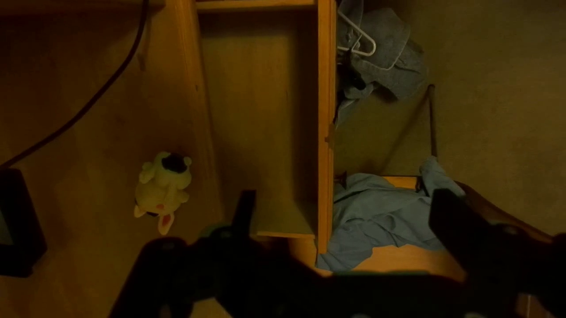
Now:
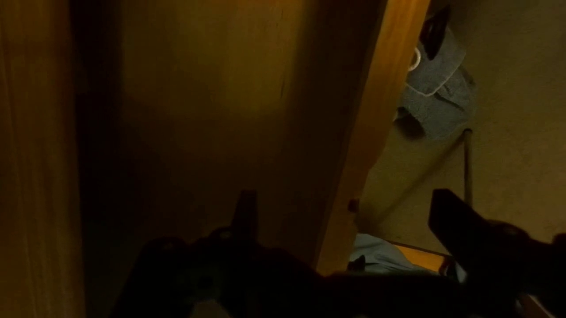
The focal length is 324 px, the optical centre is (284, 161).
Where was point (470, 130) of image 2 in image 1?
[433, 85]
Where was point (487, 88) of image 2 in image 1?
[436, 51]
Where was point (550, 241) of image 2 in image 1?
[514, 156]
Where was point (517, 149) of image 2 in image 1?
[471, 92]
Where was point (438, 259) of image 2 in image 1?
[413, 179]
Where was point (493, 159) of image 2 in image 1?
[455, 103]
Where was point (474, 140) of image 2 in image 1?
[437, 92]
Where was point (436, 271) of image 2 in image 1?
[413, 188]
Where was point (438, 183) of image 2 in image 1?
[419, 131]
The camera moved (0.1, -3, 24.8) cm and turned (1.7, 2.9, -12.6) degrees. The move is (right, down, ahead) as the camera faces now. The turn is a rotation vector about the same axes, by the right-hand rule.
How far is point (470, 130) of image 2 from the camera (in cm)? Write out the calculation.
Match in image 1: (433, 85)
Lens distortion: small
Without the rotation = (433, 85) rotated by (-1.7, -2.9, 12.6) degrees = (424, 128)
Shift in x = 424 - 470 = -46 px
Pixels from centre = 424 - 284 = 140 px
Depth = (focal length * move right - pixels from centre * move ahead) / shift = (324 * 0.1 - 140 * 24.8) / (-46) = (32.4 - 3472) / (-46) = -3439.6 / (-46) = 74.8 cm
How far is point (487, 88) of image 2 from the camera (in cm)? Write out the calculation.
Match in image 1: (436, 51)
Lens distortion: small
Without the rotation = (436, 51) rotated by (-1.7, -2.9, 12.6) degrees = (434, 97)
Shift in x = 434 - 487 = -53 px
Pixels from centre = 434 - 284 = 150 px
Depth = (focal length * move right - pixels from centre * move ahead) / shift = (324 * 0.1 - 150 * 24.8) / (-53) = (32.4 - 3720) / (-53) = -3687.6 / (-53) = 69.6 cm
